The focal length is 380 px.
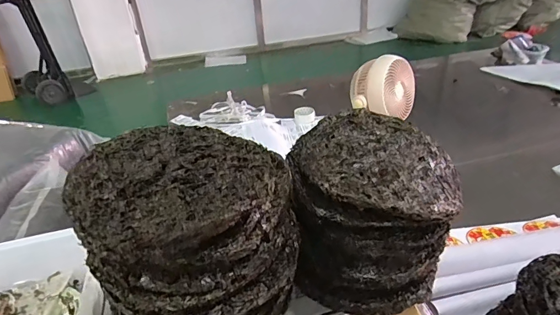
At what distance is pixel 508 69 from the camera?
1.925 meters

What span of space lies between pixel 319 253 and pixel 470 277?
57.1 centimetres

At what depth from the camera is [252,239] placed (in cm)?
34.5

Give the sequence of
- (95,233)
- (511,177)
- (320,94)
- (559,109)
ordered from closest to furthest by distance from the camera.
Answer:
(95,233), (511,177), (559,109), (320,94)

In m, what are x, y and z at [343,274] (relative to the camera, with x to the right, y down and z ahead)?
(0.070, 0.130, 0.425)

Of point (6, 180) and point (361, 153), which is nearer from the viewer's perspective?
point (361, 153)

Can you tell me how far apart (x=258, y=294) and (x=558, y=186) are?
1.190m

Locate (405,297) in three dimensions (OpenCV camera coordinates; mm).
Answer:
(143, 160, 439)

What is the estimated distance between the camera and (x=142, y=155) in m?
0.415

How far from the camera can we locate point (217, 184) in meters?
0.369

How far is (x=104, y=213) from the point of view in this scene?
346mm

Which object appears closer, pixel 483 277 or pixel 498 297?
pixel 498 297

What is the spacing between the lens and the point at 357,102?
1.208 metres

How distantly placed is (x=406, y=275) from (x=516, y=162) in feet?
3.445

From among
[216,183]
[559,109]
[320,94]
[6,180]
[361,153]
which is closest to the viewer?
[216,183]

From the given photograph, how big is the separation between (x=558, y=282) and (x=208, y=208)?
505 mm

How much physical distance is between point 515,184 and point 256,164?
1.223 metres

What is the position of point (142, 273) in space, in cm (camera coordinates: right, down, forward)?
(-12.0, 10.2, 33.9)

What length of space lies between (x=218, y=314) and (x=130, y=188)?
0.148m

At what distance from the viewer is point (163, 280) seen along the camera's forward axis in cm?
33.1

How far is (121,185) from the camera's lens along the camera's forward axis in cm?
38.1

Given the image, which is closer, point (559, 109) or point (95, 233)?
point (95, 233)

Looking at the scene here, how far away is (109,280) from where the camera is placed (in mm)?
347
